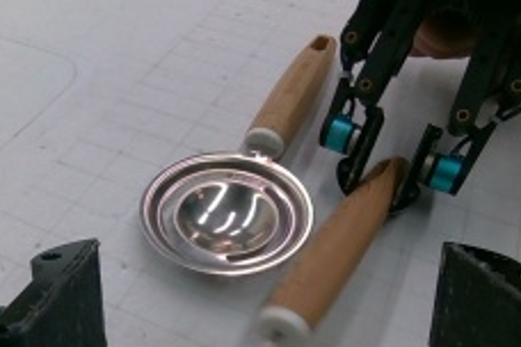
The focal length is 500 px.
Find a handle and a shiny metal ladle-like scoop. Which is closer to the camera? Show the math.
Handle: at (277, 119), depth ≈ 24.0 cm
Shiny metal ladle-like scoop: at (227, 208), depth ≈ 21.4 cm
Comparison: 21.4 < 24.0
Closer: shiny metal ladle-like scoop
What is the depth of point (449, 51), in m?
0.243
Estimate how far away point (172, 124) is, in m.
0.266
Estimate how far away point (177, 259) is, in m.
0.191
